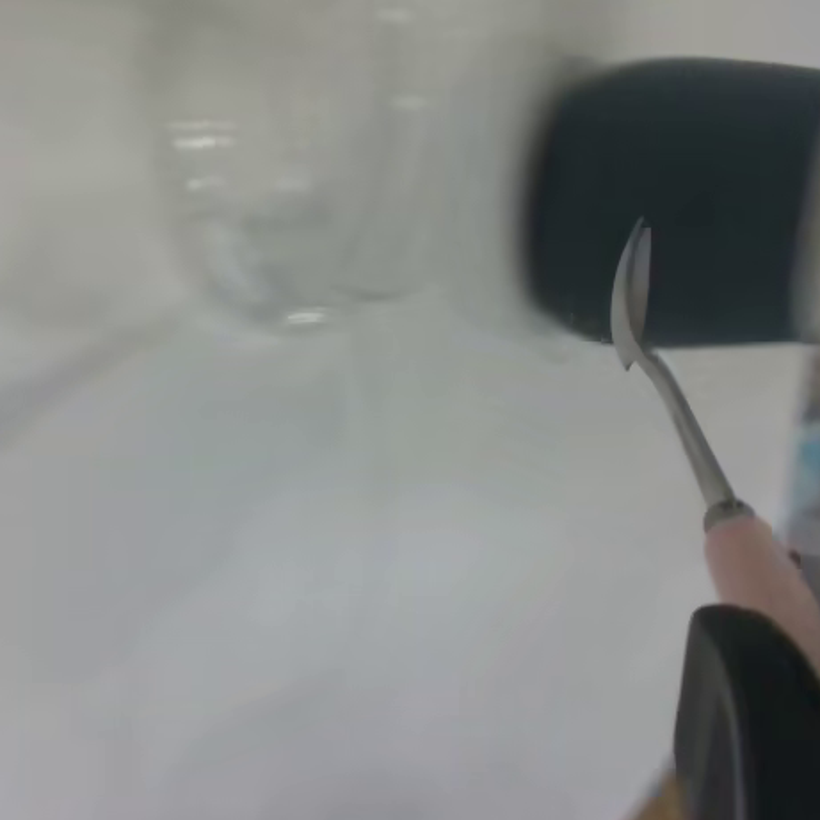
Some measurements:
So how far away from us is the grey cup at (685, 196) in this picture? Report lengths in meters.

Approximately 0.314 meters

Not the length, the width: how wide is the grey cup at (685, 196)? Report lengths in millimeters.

Approximately 85 millimeters

